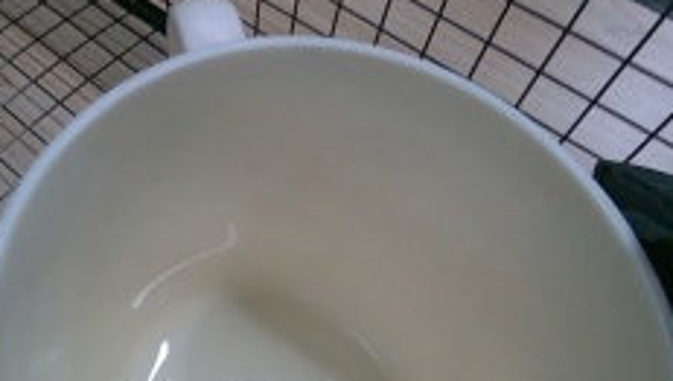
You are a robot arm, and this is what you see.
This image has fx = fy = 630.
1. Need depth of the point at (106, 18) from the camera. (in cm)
21.7cm
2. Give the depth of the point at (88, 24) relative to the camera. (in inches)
8.4in
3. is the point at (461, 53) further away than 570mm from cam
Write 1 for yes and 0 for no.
0
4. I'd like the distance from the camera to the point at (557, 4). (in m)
0.253m
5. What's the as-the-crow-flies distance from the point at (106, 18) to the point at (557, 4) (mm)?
170mm
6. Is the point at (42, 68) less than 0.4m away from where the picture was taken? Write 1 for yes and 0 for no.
1
